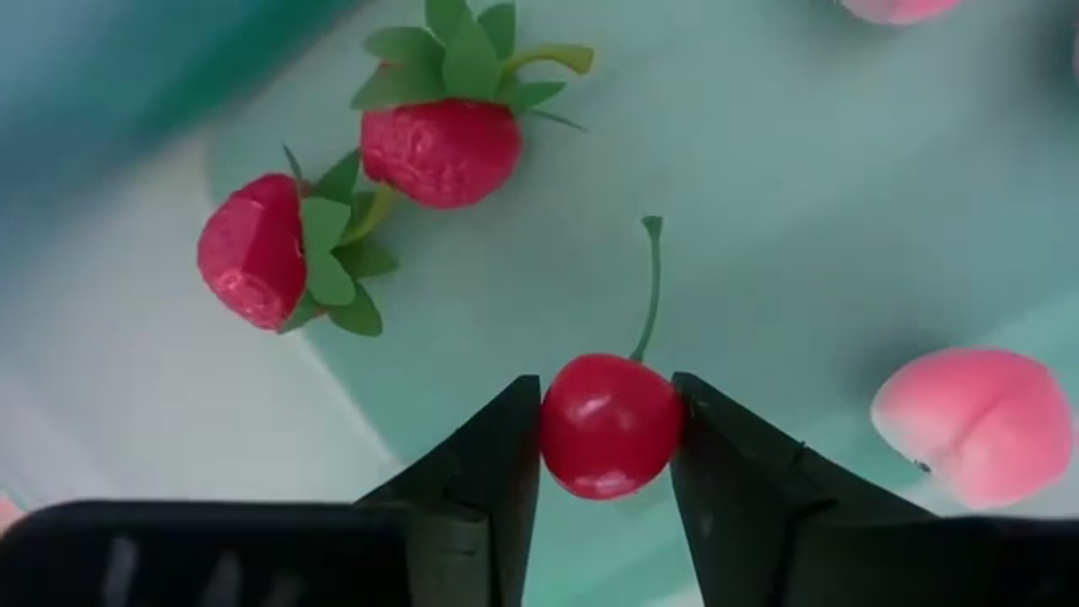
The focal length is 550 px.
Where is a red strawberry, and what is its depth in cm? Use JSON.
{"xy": [253, 267], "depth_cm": 10.5}
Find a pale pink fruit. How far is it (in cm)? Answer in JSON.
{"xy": [971, 412], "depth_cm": 11.1}
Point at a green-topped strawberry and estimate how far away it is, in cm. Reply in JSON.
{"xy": [444, 98], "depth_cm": 10.1}
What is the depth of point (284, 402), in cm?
14.7
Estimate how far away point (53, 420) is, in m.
0.15
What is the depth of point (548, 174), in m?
0.13
